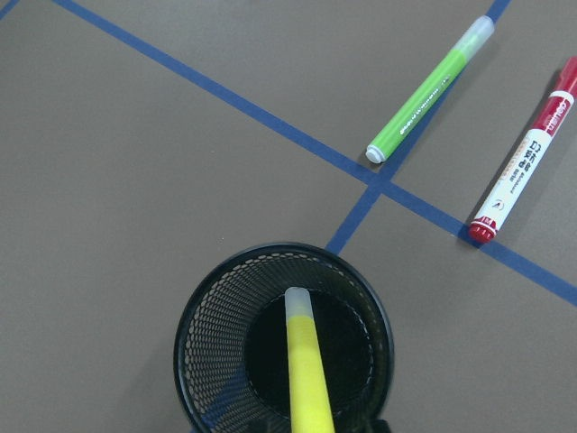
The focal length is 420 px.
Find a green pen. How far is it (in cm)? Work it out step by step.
Position in the image: (432, 91)
Endpoints: (370, 161), (490, 18)
Size in pixels = sqrt((490 - 370)^2 + (161 - 18)^2) = 187 px
Actual size: about 13.7 cm
Distance from the camera = focal length * actual size / size in pixels = 420 * 13.7 / 187 = 30.8 cm
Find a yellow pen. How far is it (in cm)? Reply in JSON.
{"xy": [306, 369], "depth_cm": 17.8}
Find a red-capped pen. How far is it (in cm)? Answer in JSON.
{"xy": [522, 157], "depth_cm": 26.0}
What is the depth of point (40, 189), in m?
0.329
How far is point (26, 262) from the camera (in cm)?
31.1
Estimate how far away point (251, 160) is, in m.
0.306
